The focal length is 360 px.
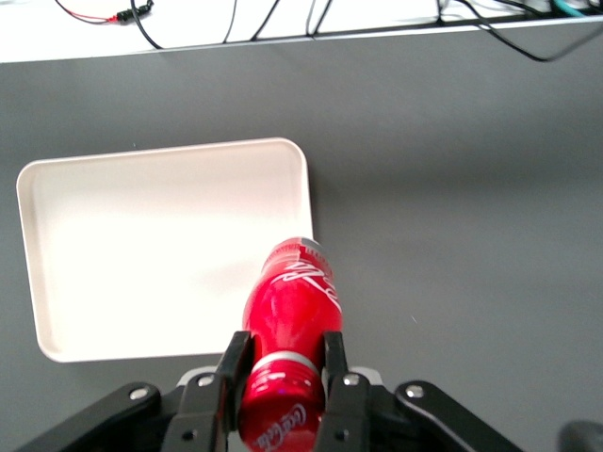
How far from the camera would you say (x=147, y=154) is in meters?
0.47

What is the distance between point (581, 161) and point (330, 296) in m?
0.47

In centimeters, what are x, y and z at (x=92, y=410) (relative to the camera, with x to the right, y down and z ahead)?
(-5.8, 5.0, 9.8)

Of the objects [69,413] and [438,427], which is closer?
[438,427]

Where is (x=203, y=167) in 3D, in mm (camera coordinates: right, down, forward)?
(-132, -77, 470)

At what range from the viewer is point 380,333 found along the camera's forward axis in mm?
485

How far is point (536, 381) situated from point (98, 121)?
2.229ft

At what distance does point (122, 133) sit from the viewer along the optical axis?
470 mm

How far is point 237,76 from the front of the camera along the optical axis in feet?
1.52

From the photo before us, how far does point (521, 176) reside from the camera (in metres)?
0.47

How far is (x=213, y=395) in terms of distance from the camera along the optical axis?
0.343 ft

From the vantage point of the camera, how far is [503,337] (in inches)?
19.02

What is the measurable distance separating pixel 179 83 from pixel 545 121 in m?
0.47

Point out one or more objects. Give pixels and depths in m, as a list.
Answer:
- bottle (291, 305): 0.155 m

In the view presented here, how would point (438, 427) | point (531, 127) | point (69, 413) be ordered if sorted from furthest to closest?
point (69, 413), point (531, 127), point (438, 427)

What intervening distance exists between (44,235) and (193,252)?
0.662 ft

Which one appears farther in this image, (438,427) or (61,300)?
(61,300)

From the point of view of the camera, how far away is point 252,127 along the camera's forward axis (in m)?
0.47
